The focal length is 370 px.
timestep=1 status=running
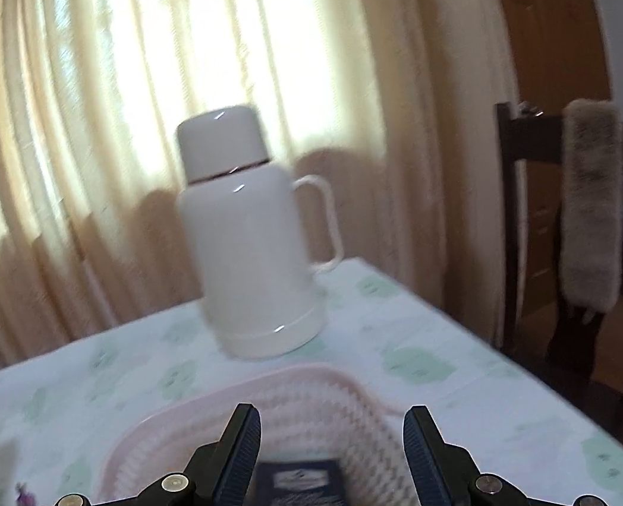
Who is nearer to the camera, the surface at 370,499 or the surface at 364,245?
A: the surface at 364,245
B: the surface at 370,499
B
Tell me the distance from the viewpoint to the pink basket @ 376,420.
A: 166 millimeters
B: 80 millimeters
A
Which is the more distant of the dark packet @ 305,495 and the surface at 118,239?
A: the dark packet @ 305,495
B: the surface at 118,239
B
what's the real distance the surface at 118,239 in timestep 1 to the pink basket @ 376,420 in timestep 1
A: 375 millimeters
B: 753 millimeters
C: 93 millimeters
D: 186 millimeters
B
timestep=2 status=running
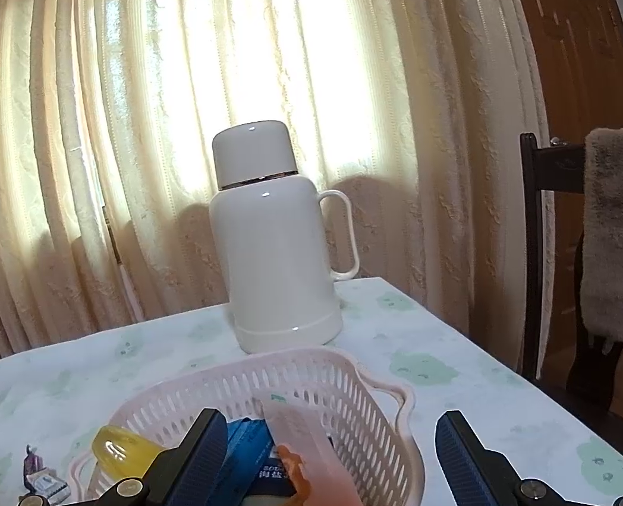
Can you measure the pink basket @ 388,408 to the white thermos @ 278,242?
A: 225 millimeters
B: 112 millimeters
A
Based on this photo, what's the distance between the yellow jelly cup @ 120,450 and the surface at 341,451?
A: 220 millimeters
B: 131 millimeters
B
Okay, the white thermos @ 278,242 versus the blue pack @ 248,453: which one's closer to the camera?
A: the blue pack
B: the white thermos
A
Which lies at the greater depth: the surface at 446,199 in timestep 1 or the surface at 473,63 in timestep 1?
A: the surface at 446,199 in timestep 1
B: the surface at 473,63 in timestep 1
A
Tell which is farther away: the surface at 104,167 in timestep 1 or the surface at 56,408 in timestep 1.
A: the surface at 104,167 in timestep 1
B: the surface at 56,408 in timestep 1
A
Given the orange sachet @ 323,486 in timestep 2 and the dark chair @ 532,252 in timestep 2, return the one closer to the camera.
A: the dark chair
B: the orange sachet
B
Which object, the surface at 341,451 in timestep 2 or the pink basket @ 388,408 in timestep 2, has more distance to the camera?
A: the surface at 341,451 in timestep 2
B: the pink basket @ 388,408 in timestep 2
A
